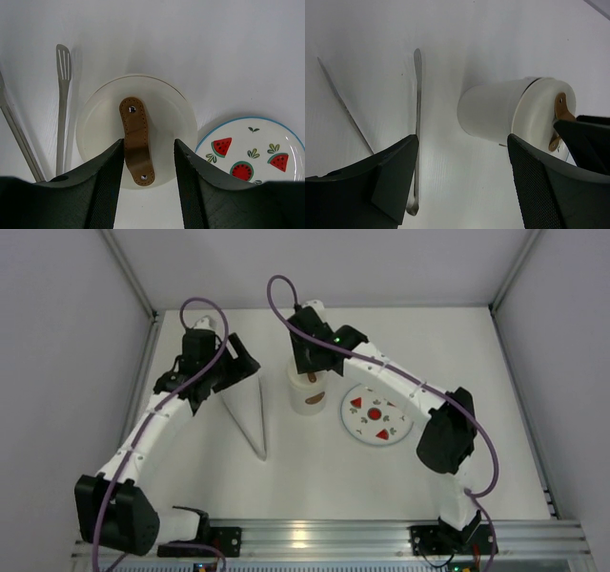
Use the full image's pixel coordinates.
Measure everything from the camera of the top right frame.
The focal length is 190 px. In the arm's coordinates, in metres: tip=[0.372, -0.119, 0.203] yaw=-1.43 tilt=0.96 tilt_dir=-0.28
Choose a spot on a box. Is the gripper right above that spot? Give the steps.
Box: pixel (491, 112)
Going straight down, the gripper lands at: (407, 123)
Gap right in the image ~ 0.097 m
Gap up in the image ~ 0.019 m
Image right, in the arm's axes = (cos(yaw), sin(yaw)) = (cos(-1.43), sin(-1.43)) = (0.140, -0.990)
Image up, in the arm's axes = (-sin(yaw), cos(yaw)) = (0.990, 0.140)
Move = gap right * image right + gap up * image up = 0.097 * (0.140, -0.990) + 0.019 * (0.990, 0.140) = (0.032, -0.093) m
Goal = tip + move = (0.372, -0.119) + (0.032, -0.093) = (0.404, -0.212) m
Distance to move = sqrt(0.032**2 + (-0.093)**2) = 0.098 m
Lined up (within 0.02 m)? 0.098 >= 0.02, so no
